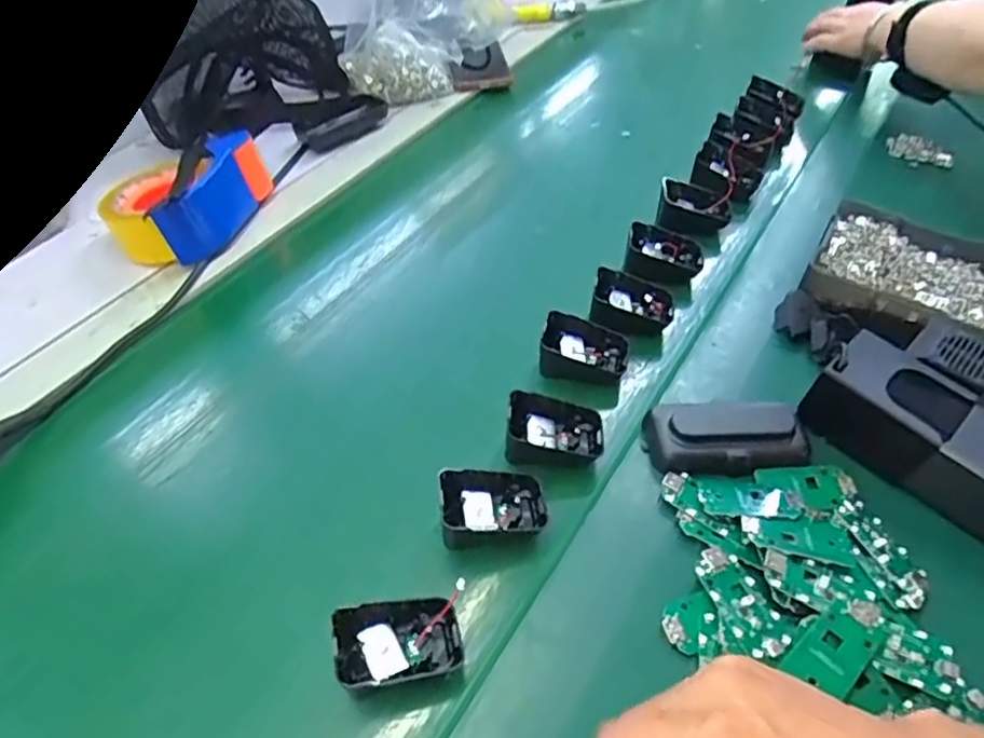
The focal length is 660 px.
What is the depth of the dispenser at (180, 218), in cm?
63.2
